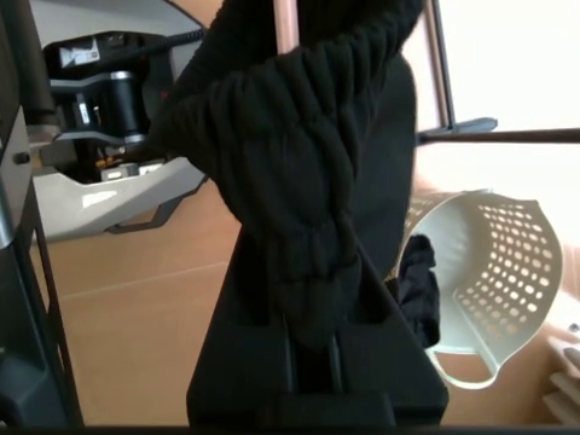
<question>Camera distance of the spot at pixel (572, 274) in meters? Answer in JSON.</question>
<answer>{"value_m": 1.26}</answer>
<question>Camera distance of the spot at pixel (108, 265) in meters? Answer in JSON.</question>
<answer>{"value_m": 1.24}</answer>
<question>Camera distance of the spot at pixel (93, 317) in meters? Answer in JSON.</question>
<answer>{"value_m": 1.28}</answer>
